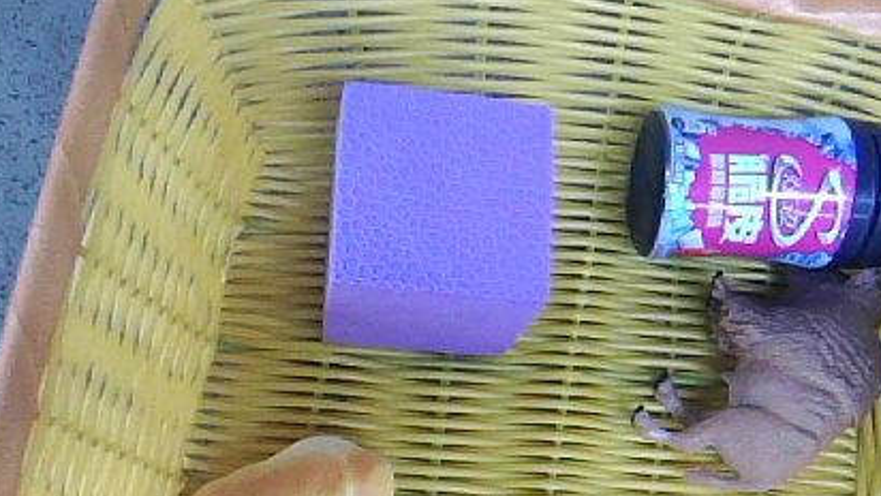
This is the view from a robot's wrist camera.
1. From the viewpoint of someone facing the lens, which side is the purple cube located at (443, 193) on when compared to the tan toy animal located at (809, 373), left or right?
right
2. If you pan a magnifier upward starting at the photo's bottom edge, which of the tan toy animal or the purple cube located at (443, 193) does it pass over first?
the tan toy animal
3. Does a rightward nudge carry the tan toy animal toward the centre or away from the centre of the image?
away from the centre
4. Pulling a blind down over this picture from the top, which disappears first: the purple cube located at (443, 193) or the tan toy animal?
the purple cube
